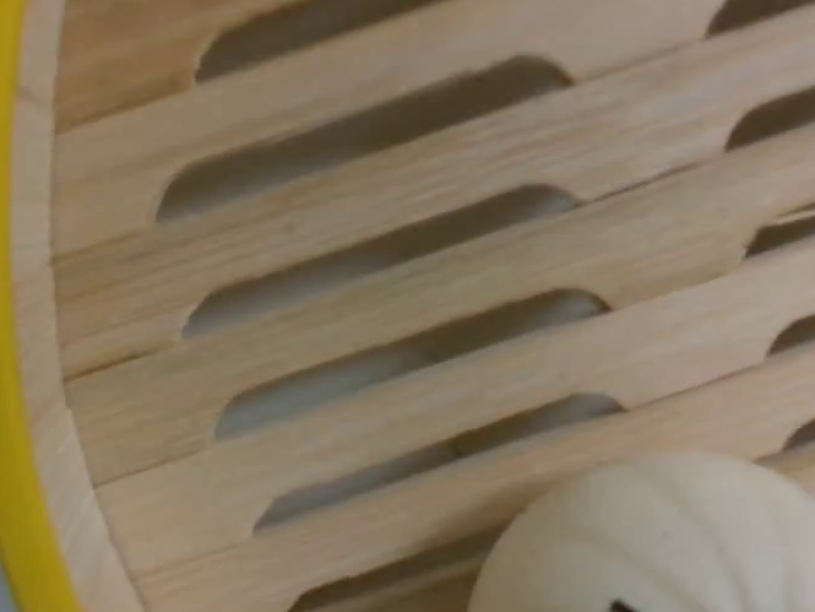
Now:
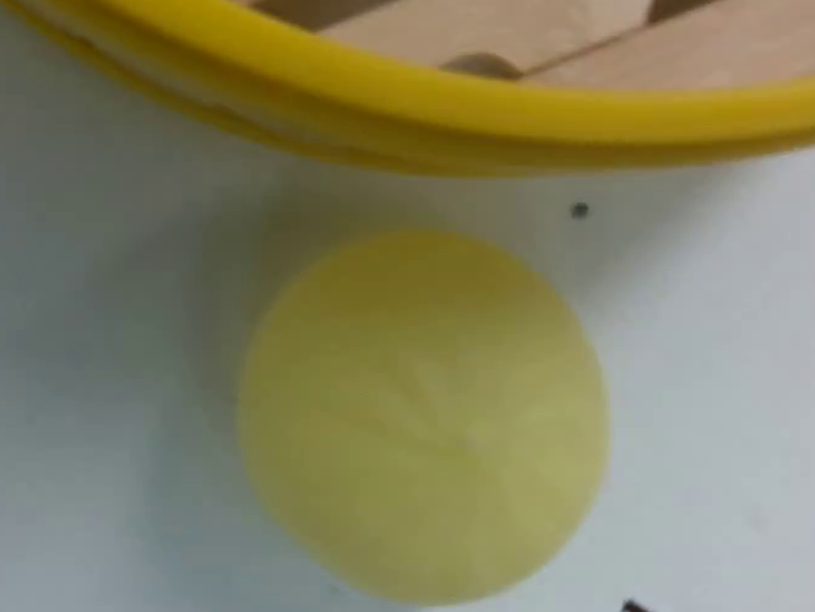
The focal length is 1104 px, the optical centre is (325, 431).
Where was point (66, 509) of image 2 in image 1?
out of view
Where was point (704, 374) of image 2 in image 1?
out of view
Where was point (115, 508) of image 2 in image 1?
out of view
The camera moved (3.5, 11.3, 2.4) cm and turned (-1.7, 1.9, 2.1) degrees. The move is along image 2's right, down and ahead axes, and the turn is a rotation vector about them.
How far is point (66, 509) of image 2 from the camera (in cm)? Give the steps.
Match in image 1: out of view, so can't triangulate
Depth by eye ~ 18.0 cm
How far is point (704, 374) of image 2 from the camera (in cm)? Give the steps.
Match in image 1: out of view, so can't triangulate
Depth by eye ~ 18.8 cm
